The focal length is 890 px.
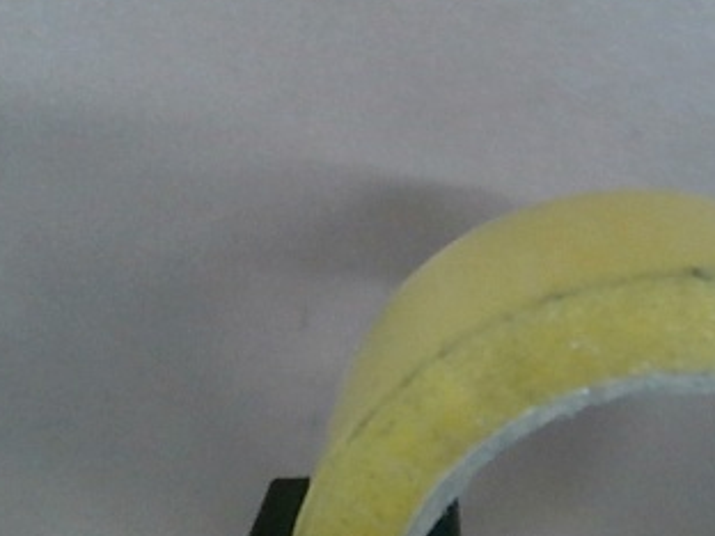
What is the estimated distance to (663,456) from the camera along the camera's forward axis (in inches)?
10.20

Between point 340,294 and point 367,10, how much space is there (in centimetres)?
7.9

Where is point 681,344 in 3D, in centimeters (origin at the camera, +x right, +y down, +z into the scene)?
(4.4, 1.0, 11.7)

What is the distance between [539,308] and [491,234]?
3.8 cm

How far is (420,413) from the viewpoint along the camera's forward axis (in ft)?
0.410

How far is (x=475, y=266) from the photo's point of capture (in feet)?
0.472

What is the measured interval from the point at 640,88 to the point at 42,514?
0.695 feet

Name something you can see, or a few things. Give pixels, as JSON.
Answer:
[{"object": "tape", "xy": [681, 408]}]

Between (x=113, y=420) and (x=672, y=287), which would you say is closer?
(x=672, y=287)

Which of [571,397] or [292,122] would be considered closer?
[571,397]

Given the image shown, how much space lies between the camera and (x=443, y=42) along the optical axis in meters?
0.240

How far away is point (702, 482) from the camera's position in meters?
0.260

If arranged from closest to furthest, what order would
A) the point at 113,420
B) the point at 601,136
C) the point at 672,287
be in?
the point at 672,287
the point at 601,136
the point at 113,420

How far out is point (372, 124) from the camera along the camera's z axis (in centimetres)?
24.5

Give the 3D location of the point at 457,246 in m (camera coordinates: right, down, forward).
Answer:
(0.018, -0.004, 0.161)

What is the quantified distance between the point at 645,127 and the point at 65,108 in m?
0.160

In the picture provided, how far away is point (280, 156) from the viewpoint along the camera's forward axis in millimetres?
247

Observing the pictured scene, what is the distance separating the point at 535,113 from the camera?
0.795 feet
